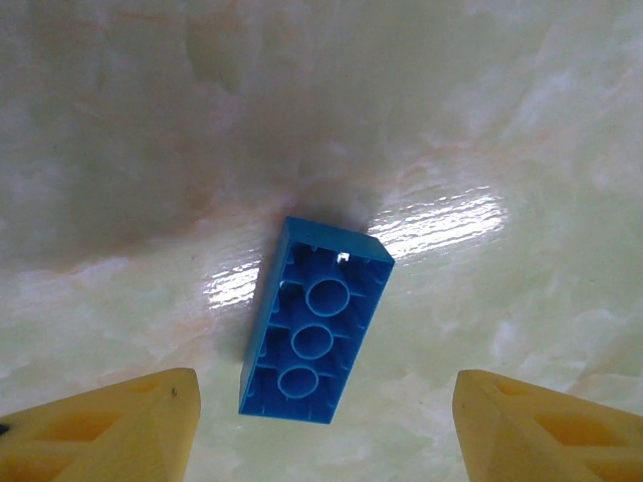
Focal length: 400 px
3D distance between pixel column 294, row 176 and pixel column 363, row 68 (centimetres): 3.8
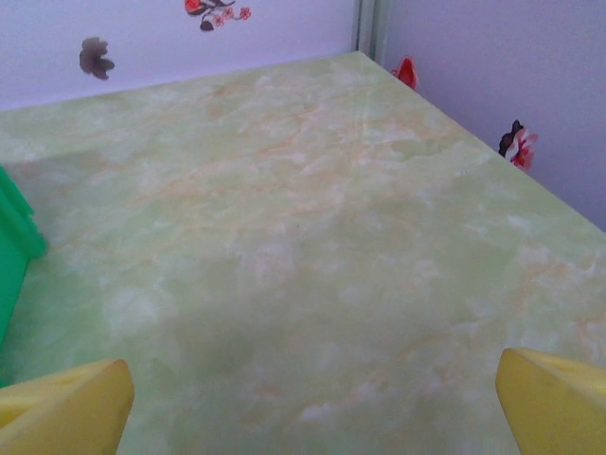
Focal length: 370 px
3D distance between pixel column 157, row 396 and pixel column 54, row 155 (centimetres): 23.4
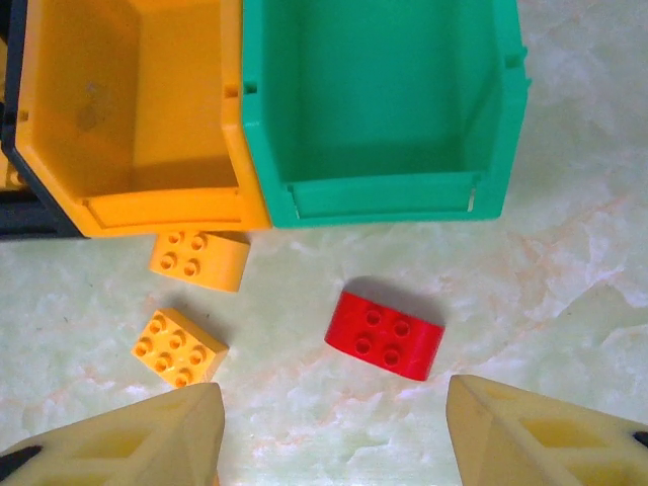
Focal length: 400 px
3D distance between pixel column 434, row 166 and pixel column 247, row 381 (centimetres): 17.5
